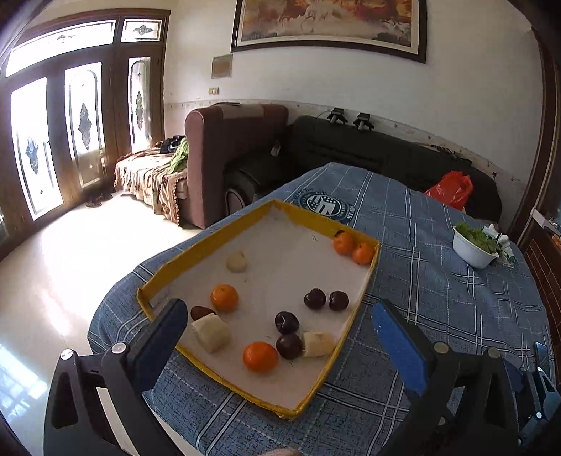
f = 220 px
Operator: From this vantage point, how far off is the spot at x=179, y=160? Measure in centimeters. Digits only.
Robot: 171.9
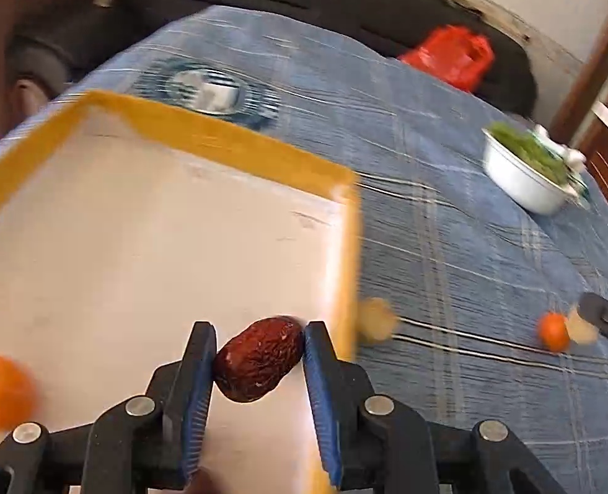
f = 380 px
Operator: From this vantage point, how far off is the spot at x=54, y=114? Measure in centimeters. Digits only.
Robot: 22.5
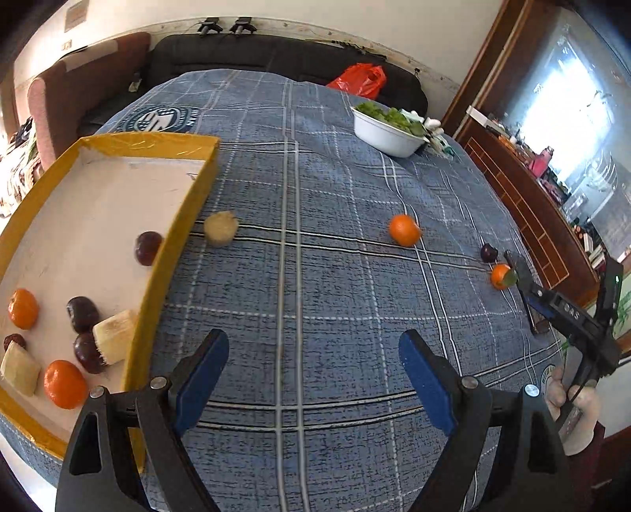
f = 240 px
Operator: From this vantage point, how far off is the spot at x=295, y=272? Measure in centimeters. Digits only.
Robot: 21.1
